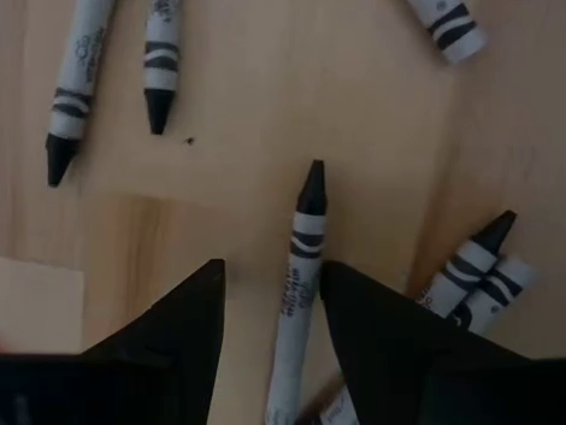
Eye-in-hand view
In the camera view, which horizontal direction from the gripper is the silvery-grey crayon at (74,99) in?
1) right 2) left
2
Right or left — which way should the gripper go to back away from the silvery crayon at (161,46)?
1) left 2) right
2
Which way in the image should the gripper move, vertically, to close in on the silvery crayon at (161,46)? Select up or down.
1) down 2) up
2
